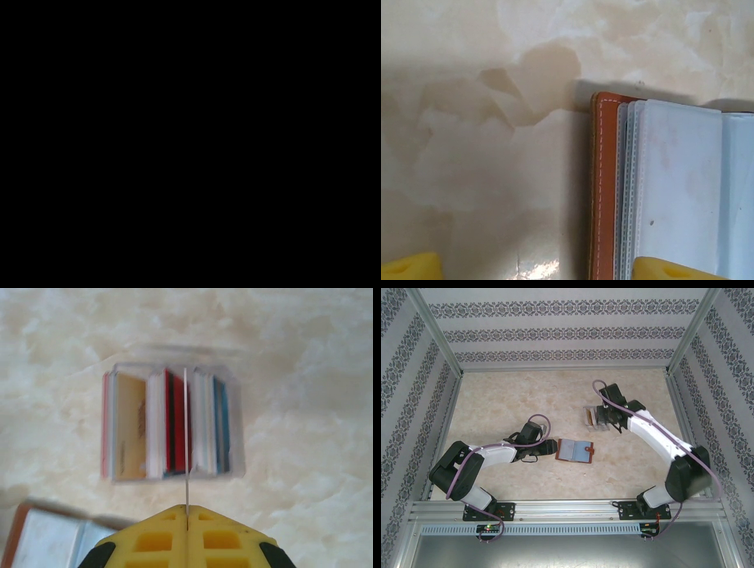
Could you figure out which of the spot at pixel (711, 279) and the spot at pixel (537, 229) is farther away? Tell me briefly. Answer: The more distant is the spot at pixel (537, 229).
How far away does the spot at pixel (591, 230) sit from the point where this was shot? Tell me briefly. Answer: The spot at pixel (591, 230) sits about 11.5 centimetres away.
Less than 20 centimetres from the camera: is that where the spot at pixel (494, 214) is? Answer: yes
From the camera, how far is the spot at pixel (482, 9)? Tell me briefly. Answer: The spot at pixel (482, 9) sits about 10.1 centimetres away.
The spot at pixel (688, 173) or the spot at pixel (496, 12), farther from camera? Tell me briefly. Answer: The spot at pixel (688, 173) sits farther back.
